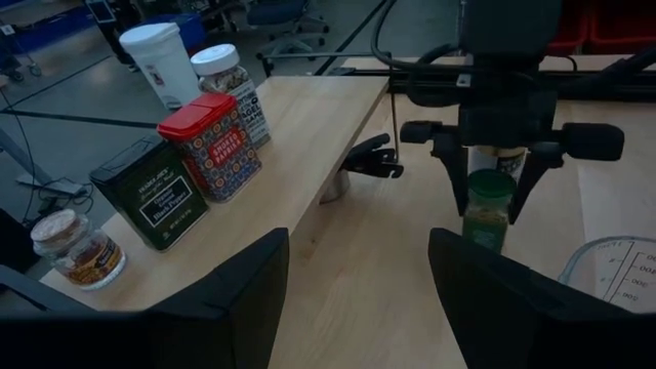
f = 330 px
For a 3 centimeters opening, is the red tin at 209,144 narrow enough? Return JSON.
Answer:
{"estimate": false}
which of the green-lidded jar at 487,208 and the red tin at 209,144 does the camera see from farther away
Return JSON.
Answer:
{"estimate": "green-lidded jar"}
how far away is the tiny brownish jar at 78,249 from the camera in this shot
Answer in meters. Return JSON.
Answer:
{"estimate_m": 0.251}
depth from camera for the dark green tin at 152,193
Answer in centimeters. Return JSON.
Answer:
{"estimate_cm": 26.6}
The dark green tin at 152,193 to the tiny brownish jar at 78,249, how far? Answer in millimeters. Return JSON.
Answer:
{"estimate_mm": 67}
